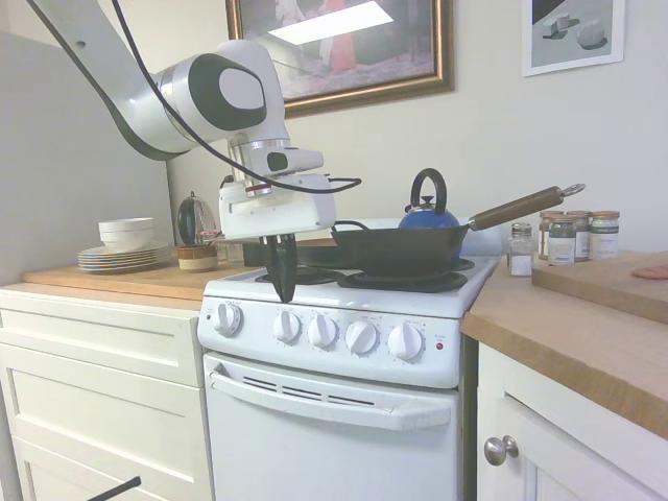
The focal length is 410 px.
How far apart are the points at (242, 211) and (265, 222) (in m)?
0.048
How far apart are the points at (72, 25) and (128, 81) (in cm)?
7.5
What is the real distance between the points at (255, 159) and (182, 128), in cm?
9.6
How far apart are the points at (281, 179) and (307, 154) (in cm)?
4.5
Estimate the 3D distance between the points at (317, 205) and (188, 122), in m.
0.175
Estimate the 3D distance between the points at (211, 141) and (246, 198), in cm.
11.2
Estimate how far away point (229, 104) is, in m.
0.455
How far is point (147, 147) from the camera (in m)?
0.515
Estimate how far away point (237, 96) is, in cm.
46.7
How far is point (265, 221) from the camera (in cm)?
57.3
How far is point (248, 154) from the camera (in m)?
0.534
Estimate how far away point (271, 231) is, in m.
0.570
